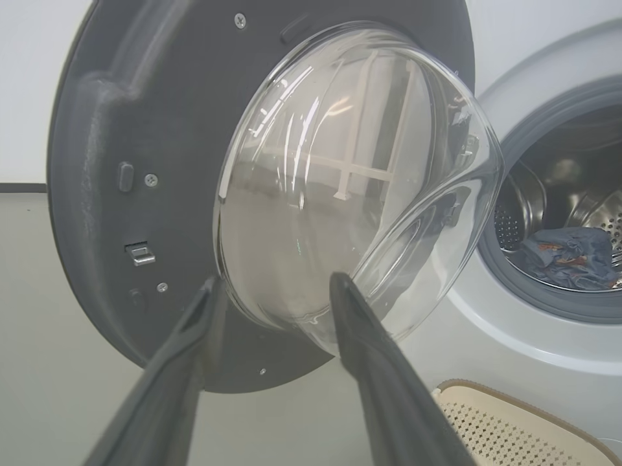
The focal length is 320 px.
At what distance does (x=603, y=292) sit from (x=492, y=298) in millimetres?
155

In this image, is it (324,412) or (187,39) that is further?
(324,412)

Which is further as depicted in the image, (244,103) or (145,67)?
(244,103)

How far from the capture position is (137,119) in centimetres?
16.0

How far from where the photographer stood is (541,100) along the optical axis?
42.4cm

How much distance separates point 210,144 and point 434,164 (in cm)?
18.7

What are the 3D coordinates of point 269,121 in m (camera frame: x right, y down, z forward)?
(-0.026, -0.072, 0.207)

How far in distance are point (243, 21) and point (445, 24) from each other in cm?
21.7

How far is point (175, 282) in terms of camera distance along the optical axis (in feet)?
0.691

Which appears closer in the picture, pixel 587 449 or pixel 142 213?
pixel 142 213

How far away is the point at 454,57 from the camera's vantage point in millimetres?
334

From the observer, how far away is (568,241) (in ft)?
1.877

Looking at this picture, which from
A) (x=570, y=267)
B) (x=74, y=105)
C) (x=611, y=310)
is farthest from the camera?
(x=570, y=267)

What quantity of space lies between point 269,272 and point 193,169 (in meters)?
0.095

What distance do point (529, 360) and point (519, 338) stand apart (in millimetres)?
37

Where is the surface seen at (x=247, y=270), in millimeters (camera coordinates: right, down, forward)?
(-48, 29, 237)

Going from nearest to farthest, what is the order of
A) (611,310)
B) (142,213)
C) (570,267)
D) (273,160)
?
1. (142,213)
2. (273,160)
3. (611,310)
4. (570,267)

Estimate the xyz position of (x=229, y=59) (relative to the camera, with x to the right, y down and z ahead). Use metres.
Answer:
(-0.047, -0.100, 0.181)

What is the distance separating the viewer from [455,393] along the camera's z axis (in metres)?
0.551

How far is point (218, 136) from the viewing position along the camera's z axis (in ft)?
0.633

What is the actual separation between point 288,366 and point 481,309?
36.4 cm

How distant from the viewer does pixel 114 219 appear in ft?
0.554

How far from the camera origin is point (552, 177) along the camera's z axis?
725mm
